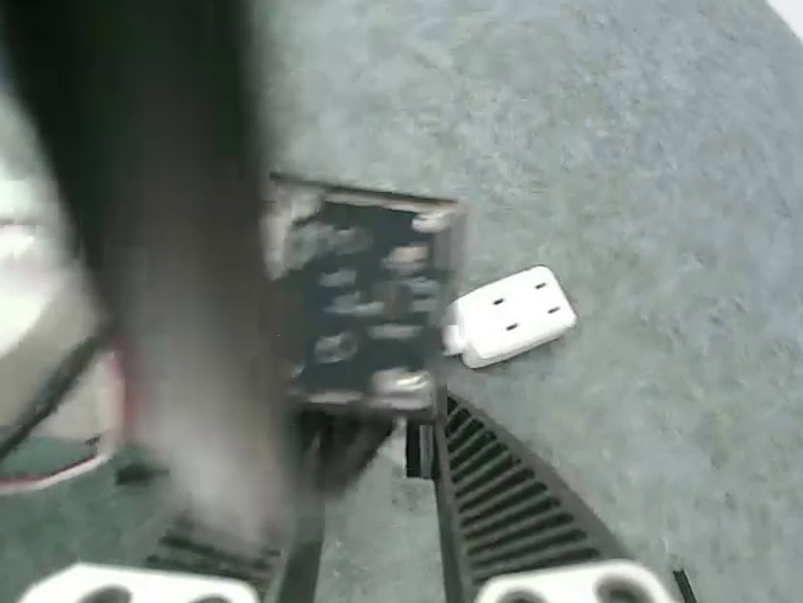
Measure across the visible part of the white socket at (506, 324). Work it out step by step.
Physical size ≈ 3.3 cm
Edges: (490, 284), (519, 353)
Size in pixels = √((519 - 490)² + (353 - 284)²) = 75 px
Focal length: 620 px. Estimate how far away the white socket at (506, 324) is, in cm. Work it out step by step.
Distance from the camera = focal length × physical size / size in pixels = 620 × 3.3 / 75 = 27.3 cm
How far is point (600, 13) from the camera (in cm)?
36.7
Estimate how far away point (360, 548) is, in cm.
23.4
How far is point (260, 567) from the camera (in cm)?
7.7
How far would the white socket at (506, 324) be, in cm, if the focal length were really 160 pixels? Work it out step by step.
Distance from the camera = focal length × physical size / size in pixels = 160 × 3.3 / 75 = 7.0 cm
